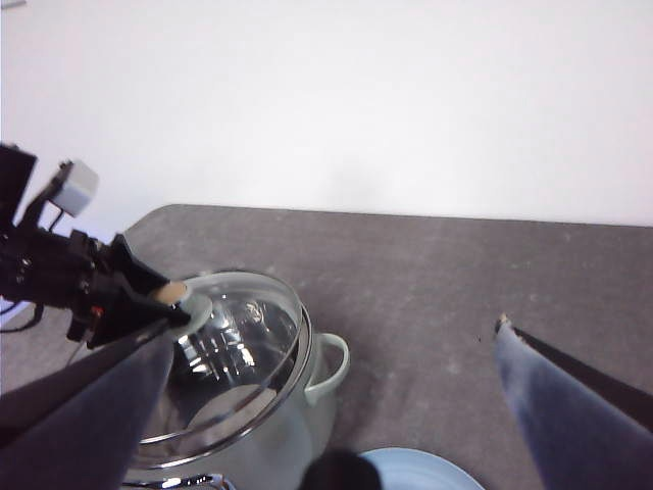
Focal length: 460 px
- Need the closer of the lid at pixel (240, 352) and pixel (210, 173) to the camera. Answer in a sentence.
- From the camera's viewpoint, the closer of the lid at pixel (240, 352) and pixel (210, 173) is the lid at pixel (240, 352).
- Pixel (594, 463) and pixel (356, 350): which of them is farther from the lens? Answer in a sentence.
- Between pixel (594, 463) and pixel (356, 350), the more distant from the lens is pixel (356, 350).
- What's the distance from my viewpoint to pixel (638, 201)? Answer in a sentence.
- The estimated depth of pixel (638, 201) from the camera is 0.704 m.
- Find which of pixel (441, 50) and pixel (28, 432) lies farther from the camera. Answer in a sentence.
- As for pixel (441, 50) and pixel (28, 432), the farther away is pixel (441, 50).
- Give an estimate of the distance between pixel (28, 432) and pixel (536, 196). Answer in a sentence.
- A straight line from pixel (28, 432) to pixel (536, 196) would be 0.793 m long.
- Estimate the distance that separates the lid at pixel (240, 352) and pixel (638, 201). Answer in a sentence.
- The estimated distance from pixel (638, 201) to the lid at pixel (240, 352) is 0.626 m.
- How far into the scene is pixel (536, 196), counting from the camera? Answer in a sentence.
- From the viewpoint of this photo, pixel (536, 196) is 0.761 m away.
